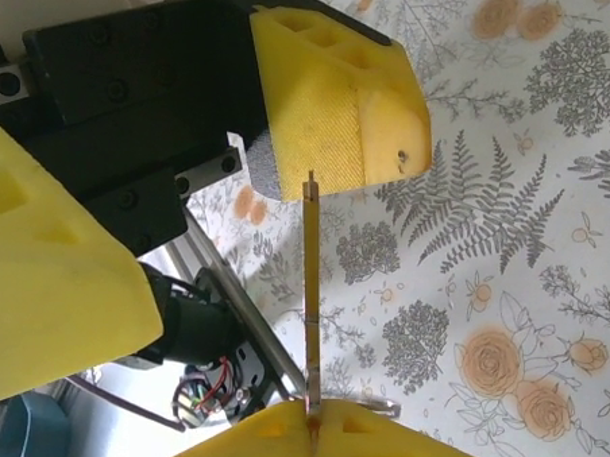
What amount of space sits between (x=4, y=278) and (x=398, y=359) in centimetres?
32.6

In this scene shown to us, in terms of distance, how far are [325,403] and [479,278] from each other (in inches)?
10.68

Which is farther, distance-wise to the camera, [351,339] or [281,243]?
[281,243]

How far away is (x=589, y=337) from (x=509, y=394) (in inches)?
2.18

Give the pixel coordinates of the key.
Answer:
(311,293)

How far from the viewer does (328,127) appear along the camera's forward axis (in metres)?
0.139

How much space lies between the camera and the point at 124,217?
0.504 feet

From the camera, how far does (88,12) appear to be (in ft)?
0.476

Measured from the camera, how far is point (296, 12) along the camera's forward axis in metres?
0.147

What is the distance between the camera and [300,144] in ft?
0.496

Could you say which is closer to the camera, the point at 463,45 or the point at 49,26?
the point at 49,26

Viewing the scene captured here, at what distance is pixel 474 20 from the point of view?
403 mm

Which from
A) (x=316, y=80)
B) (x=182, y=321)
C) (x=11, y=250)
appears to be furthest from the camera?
(x=182, y=321)

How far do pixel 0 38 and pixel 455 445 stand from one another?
0.306 metres

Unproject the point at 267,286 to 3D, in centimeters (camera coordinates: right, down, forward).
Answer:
(-3.6, 5.7, 52.0)

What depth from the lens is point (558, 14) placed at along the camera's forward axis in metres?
0.345

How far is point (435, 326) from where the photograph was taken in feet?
1.156

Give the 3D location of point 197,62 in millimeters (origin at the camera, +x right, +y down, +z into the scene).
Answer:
(-32, -50, 159)
